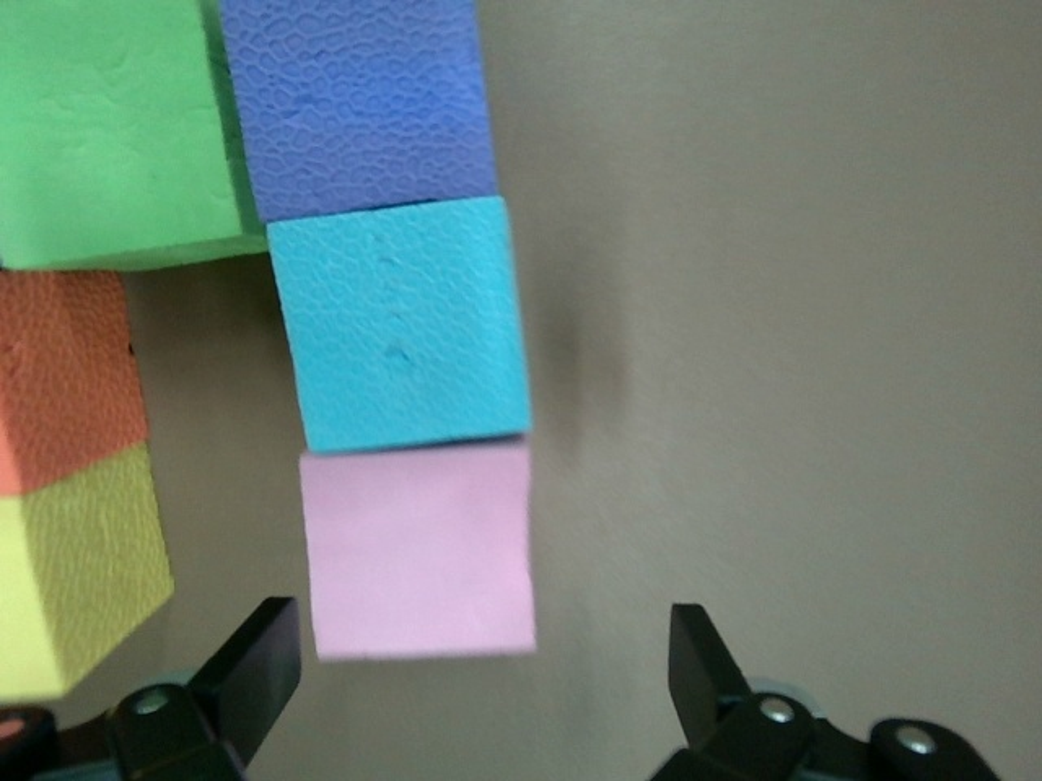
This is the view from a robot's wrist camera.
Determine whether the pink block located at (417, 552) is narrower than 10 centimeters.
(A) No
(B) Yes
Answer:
B
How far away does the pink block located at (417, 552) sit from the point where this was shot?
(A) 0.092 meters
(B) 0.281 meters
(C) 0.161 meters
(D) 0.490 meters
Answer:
C
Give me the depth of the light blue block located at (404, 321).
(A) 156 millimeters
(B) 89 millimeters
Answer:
A
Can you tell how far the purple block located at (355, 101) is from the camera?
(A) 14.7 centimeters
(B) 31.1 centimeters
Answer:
A
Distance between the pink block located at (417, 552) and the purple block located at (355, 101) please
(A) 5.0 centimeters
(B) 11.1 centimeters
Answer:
B
